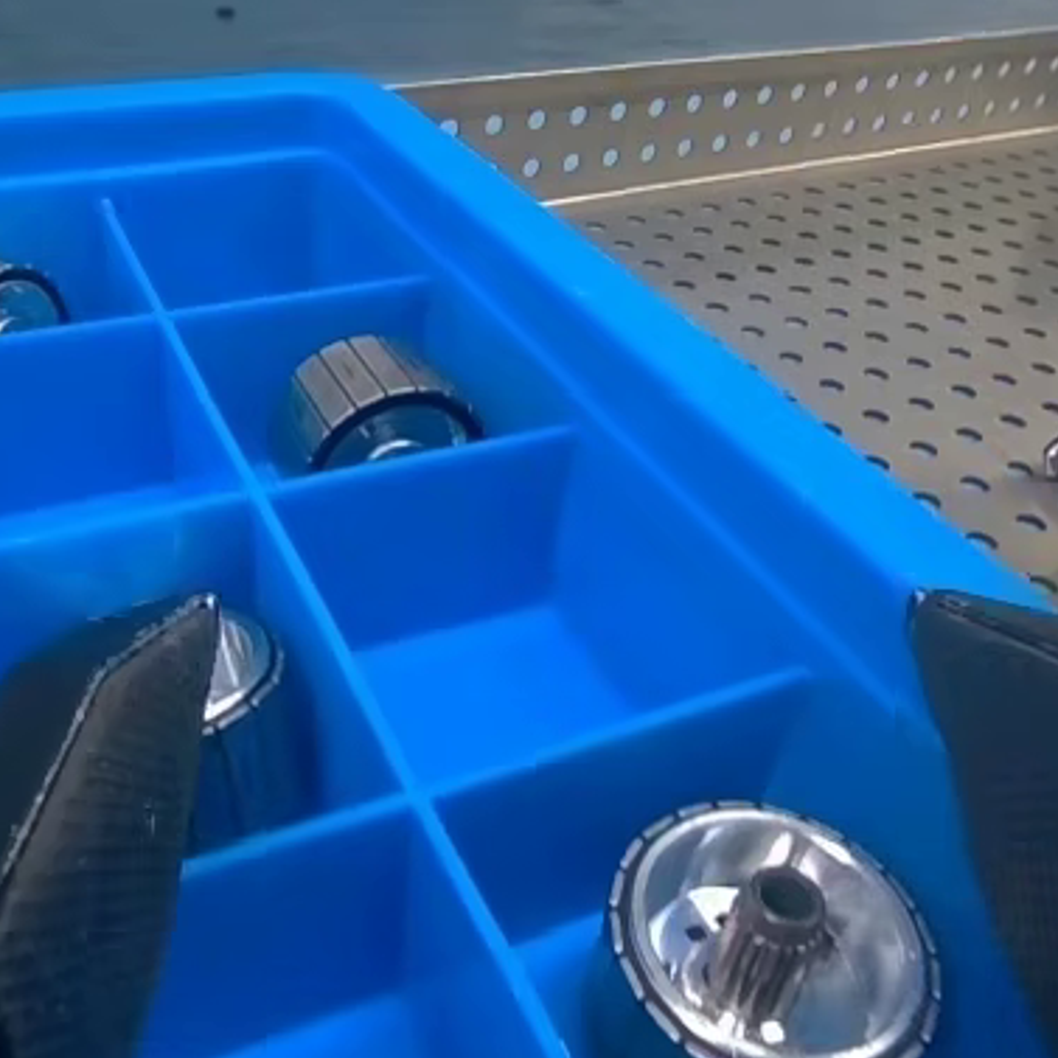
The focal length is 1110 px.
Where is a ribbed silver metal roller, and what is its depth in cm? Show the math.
Position in the image: (761, 997)
Endpoints: (596, 955), (927, 1044)
Span in the image = sqrt((927 - 596)**2 + (1044 - 955)**2) = 343 px
Actual span ~ 3.3 cm
Distance from the camera = focal length * actual span / span in the image = 1110 * 3.3 / 343 = 10.7 cm
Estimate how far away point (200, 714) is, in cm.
9.8
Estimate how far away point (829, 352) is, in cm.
28.9
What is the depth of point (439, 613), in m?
0.17
